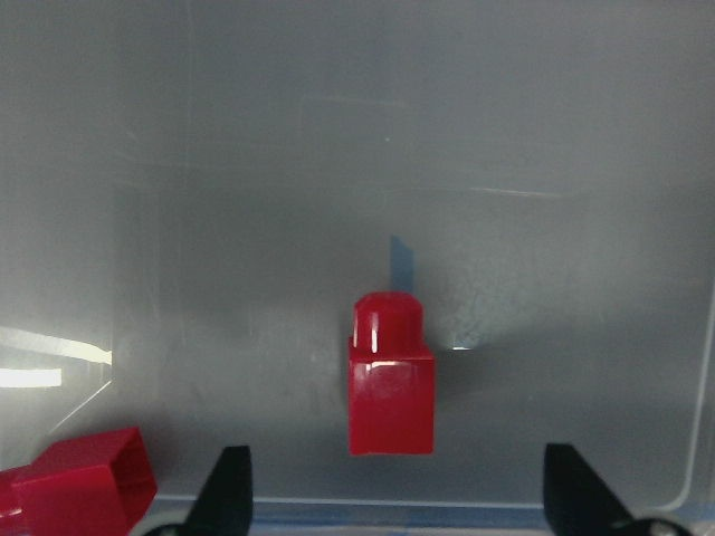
(1) So how long's the red block in centimetres?
Solution: 6.0
(2) Let's figure out how wide the red block is. (Unit: centimetres)
Solution: 3.1
(3) What depth does the camera see the red block at in centimetres?
Solution: 18.6
